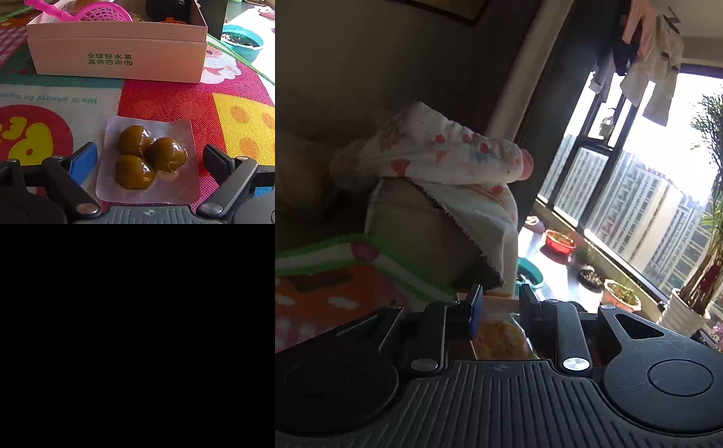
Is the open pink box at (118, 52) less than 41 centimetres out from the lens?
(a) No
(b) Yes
b
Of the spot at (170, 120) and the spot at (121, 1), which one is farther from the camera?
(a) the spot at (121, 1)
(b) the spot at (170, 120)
a
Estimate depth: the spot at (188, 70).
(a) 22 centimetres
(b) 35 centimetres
a
